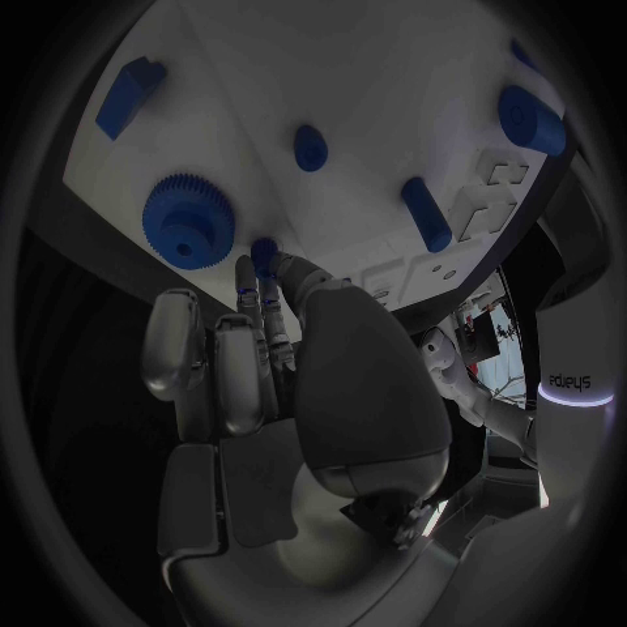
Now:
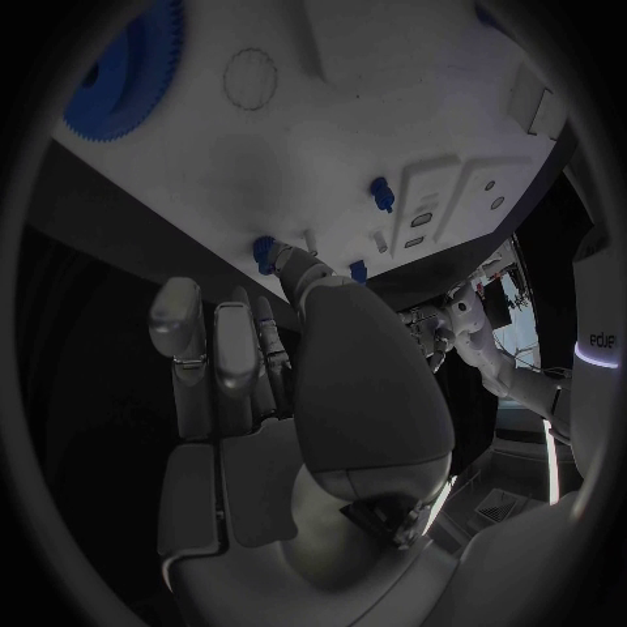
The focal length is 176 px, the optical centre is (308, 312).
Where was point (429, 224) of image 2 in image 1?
[388, 295]
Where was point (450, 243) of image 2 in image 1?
[414, 301]
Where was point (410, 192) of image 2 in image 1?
[368, 284]
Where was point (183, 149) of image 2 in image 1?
[228, 270]
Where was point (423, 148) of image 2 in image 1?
[375, 260]
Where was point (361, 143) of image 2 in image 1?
[330, 265]
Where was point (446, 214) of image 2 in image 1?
[402, 288]
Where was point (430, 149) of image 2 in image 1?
[380, 259]
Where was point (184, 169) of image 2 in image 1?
[227, 278]
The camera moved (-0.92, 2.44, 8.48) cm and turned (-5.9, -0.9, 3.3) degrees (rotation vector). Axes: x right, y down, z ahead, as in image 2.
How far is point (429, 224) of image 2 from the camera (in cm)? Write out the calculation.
In image 1: (388, 295)
Lens distortion: too large to triangulate
Estimated depth ≈ 15.4 cm
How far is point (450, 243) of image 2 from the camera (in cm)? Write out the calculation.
In image 1: (414, 301)
Lens distortion: too large to triangulate
Estimated depth ≈ 20.7 cm
